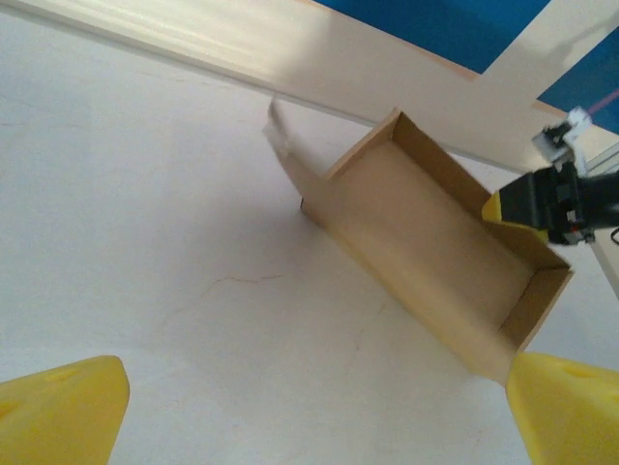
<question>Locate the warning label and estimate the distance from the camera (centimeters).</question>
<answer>I don't see the warning label anywhere in the frame.</answer>
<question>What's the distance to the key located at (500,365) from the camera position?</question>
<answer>I can't spot any key.</answer>
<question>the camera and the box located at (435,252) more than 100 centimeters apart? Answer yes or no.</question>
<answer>no</answer>
